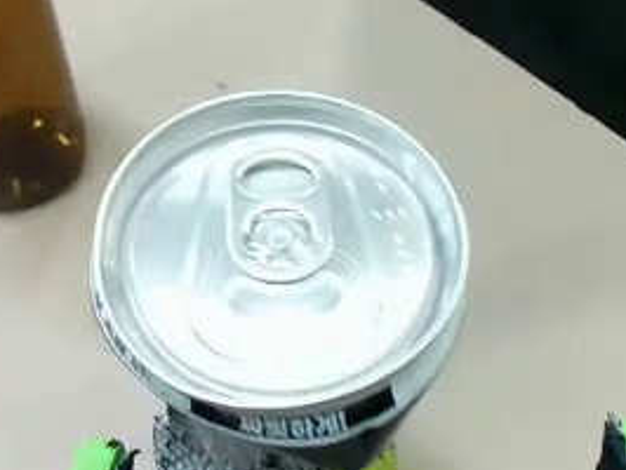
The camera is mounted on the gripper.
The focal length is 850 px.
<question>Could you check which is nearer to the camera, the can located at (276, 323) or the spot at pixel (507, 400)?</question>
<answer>can located at (276, 323)</answer>
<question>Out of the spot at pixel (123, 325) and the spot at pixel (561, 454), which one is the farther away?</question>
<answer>spot at pixel (561, 454)</answer>
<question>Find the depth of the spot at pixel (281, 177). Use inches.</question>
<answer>5.0</answer>
